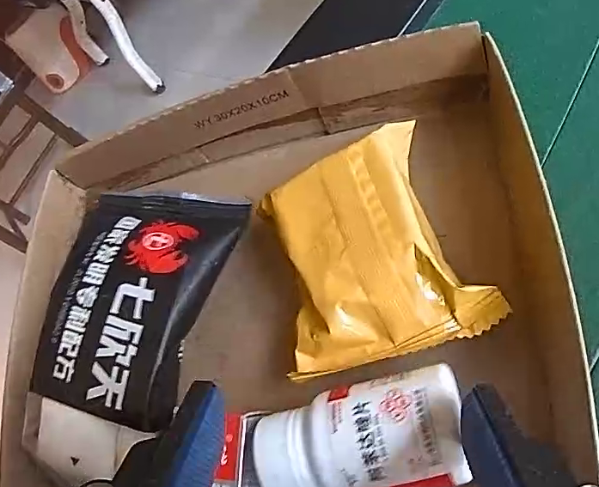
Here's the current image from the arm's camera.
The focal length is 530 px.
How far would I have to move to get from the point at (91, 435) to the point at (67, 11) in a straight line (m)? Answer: Approximately 2.274 m
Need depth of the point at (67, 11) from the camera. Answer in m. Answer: Approximately 1.945 m
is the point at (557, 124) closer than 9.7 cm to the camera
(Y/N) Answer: N
